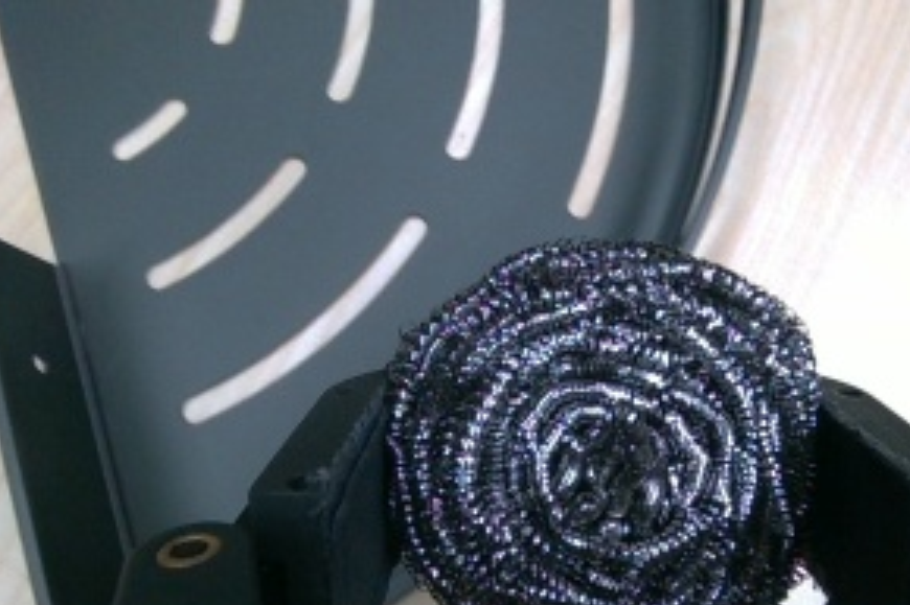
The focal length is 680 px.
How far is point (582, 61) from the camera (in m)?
0.209
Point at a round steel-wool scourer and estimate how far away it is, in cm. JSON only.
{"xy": [607, 396], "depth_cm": 8.3}
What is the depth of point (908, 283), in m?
0.203
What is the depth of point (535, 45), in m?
0.210
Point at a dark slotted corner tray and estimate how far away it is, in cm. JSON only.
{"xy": [111, 57], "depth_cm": 20.6}
